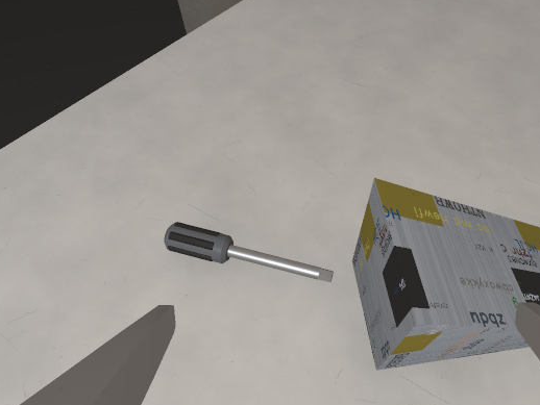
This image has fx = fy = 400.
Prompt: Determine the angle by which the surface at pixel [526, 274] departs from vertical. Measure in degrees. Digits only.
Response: 57

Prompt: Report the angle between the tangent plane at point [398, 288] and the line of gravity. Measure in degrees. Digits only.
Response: 0

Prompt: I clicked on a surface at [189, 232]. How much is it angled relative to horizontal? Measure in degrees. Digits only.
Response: 8

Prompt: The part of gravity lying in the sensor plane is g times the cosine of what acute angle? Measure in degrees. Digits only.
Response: 58

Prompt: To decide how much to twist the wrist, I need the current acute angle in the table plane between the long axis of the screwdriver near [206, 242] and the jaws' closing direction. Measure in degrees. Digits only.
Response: 15

